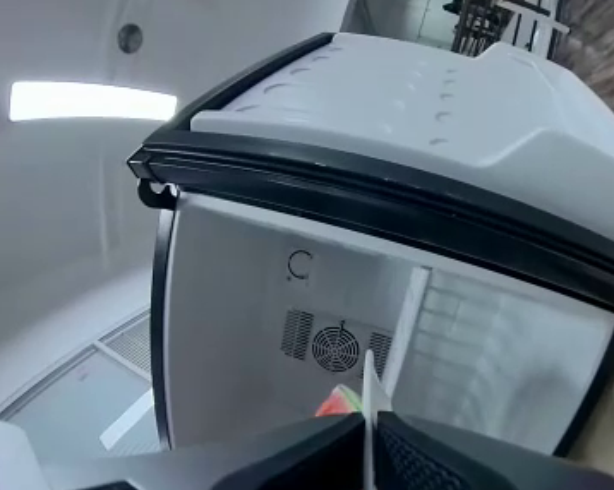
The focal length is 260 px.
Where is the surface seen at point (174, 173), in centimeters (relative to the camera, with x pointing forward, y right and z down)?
(21.9, -11.2, -6.1)

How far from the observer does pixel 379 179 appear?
0.15 meters

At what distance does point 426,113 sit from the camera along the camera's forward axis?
0.22 metres

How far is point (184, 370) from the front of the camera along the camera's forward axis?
0.978 feet

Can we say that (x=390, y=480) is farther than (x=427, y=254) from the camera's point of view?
No

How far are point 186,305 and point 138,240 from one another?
8.199 ft

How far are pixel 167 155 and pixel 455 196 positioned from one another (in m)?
0.22

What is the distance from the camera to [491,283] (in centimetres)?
15.7

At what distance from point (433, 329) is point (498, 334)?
0.10 metres

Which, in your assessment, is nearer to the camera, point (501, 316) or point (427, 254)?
point (427, 254)

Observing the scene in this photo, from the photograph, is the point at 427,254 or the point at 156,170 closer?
the point at 427,254

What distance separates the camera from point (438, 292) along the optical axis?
35.5 centimetres

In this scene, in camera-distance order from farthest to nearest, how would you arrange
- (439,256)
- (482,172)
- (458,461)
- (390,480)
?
(439,256), (482,172), (390,480), (458,461)

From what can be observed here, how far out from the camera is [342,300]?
1.347 feet

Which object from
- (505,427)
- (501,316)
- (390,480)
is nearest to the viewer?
(390,480)

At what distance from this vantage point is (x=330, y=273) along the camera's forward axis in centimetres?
41.8

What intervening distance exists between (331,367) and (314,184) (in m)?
0.35

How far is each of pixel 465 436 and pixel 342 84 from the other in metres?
0.32

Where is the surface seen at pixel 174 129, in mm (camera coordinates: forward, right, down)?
(220, -116, -100)

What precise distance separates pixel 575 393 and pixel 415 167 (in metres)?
0.24

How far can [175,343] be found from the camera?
282 mm

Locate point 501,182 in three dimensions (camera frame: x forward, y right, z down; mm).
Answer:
(127, 112, -42)

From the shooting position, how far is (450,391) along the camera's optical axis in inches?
13.28
